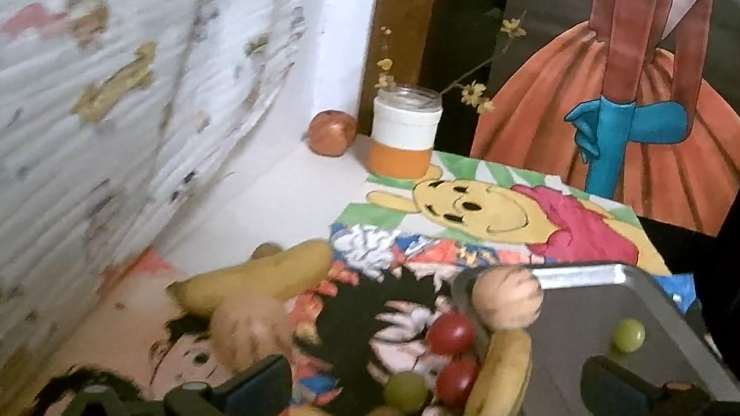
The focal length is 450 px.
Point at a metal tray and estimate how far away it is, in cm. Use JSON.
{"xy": [586, 299], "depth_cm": 39.3}
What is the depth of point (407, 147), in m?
0.534
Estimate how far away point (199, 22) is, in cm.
27.9
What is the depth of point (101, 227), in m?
0.218
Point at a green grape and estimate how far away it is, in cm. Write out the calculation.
Position in the image: (406, 390)
Edges: (387, 381), (425, 400)
Apparent size = √((425 - 387)² + (400 - 381)²) = 42 px
True size ≈ 2.5 cm
Depth = focal length · true size / apparent size = 450 · 2.5 / 42 = 26.8 cm
